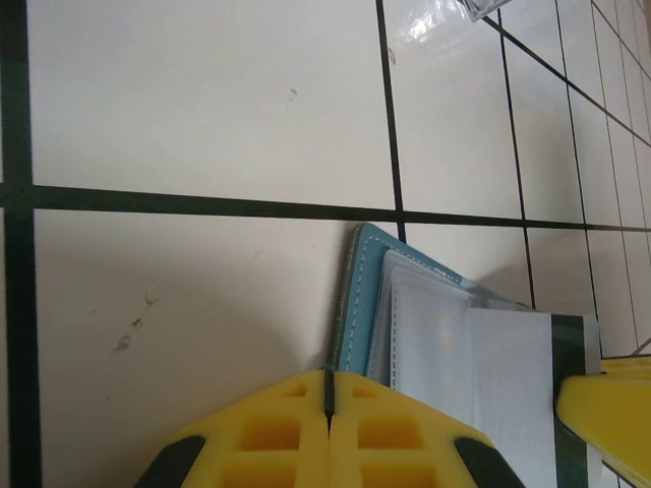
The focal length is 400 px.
How far does the surface at (571, 334) lie from the point of view of this shot? 6.0 inches
How far from the camera would you say the surface at (517, 67) is? 8.4 inches
Work out how far the surface at (488, 280) is from the camera's viewpoint. 6.6 inches
Work out how far the surface at (517, 67) is from the surface at (234, 291). 8.1 inches
Work out how far the surface at (475, 296) is from the camera's viewpoint. 6.0 inches
